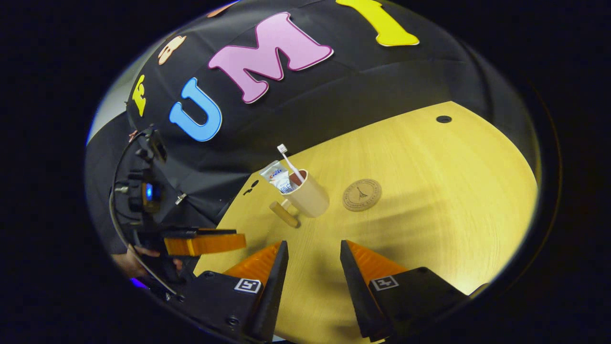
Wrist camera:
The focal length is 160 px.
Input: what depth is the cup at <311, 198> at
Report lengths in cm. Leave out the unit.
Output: 29.7
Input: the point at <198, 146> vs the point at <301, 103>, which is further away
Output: point at <198, 146>
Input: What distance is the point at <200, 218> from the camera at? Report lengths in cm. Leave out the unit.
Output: 91.4
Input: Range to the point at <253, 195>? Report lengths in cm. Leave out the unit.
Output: 62.9
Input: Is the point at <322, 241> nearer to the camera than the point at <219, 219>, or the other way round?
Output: point at <322, 241>
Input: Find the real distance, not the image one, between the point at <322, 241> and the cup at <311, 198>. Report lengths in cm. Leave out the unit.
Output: 10.1
